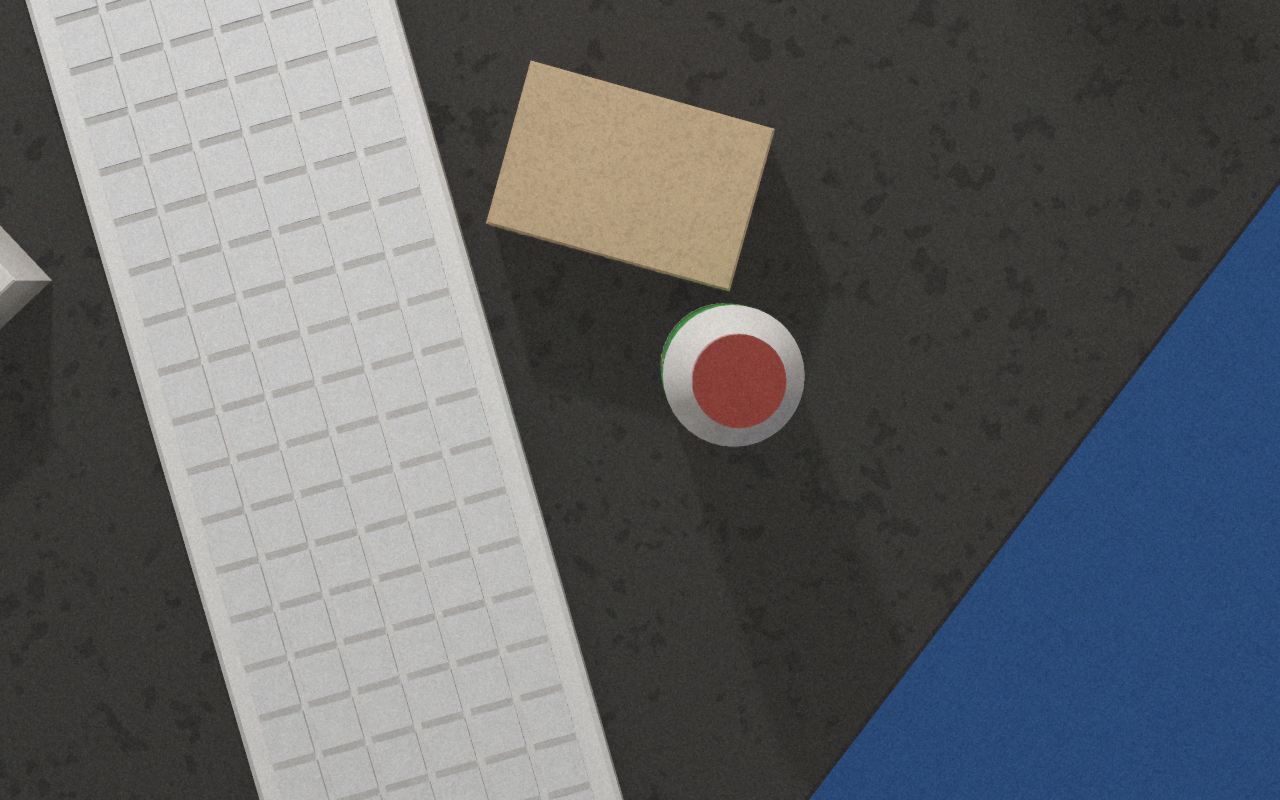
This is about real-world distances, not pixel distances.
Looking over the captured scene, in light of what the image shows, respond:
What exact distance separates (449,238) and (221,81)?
0.332ft

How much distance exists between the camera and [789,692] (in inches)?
34.12

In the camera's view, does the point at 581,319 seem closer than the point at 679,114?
No

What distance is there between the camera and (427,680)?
2.785 feet

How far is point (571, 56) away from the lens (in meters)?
0.85

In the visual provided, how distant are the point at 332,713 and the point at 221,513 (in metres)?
0.09

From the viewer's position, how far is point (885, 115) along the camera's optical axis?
0.86 metres

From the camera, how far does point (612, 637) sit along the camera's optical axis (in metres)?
0.86

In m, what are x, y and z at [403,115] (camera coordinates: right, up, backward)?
(-0.087, 0.104, -0.841)

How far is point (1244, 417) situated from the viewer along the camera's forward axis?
177.7 cm

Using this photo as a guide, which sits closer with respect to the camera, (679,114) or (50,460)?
(679,114)

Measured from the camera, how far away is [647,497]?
863 millimetres

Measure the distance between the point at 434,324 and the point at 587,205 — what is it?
0.255 feet

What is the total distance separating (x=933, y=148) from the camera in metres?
0.86

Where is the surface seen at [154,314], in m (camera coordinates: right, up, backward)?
(-0.178, 0.031, -0.842)

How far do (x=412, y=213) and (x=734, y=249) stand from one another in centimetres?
12.1
